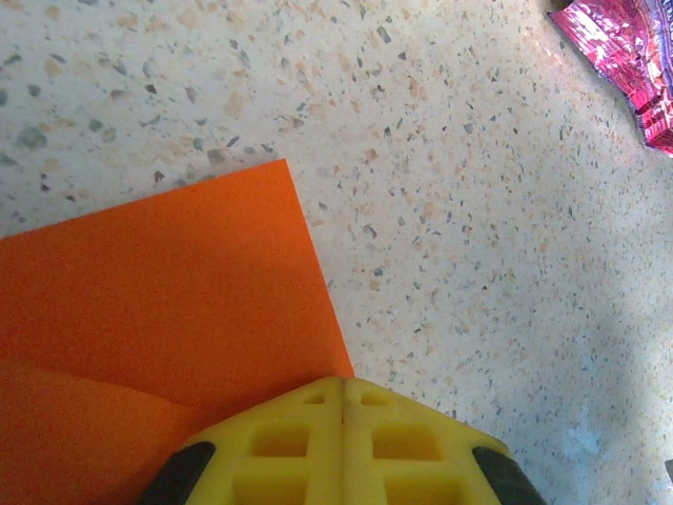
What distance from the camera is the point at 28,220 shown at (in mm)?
62

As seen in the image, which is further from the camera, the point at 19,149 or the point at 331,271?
the point at 331,271

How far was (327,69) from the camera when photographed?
9.6cm

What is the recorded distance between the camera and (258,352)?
0.085m

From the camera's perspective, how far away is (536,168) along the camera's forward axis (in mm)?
153

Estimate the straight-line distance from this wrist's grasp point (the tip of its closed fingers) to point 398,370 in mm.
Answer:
22

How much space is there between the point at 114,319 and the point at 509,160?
0.129 m

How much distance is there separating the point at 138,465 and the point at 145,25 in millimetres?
78

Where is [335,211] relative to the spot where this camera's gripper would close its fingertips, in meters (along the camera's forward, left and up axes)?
(0.004, 0.001, 0.044)

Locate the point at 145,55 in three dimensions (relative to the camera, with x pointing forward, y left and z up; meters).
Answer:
(0.072, 0.034, 0.035)

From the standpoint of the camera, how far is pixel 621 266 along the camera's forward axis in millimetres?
202

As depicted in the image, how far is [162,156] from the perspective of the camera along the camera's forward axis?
0.243 ft

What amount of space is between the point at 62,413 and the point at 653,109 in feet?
0.835

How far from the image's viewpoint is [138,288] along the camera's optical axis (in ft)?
0.235

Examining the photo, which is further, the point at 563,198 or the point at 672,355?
the point at 672,355

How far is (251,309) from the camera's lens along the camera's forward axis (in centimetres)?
8.4

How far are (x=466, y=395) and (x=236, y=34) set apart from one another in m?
0.116

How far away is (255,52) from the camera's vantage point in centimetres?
8.5

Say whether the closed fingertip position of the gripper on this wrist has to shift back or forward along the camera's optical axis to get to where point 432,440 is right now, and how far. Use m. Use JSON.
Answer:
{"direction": "back", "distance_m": 0.026}

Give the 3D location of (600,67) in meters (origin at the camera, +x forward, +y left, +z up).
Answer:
(0.175, -0.114, 0.079)

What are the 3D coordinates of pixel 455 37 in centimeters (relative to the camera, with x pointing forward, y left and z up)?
(12.5, -3.7, 6.6)

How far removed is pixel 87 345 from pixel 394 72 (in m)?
0.095

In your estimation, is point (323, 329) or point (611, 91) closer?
point (323, 329)

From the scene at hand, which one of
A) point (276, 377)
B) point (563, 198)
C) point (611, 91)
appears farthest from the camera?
point (611, 91)

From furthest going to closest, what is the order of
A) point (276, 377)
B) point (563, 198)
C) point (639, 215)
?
point (639, 215) > point (563, 198) > point (276, 377)

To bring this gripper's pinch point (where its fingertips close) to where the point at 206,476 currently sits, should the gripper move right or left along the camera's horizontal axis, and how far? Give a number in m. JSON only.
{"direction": "left", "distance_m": 0.019}

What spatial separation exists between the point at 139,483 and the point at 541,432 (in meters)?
0.142
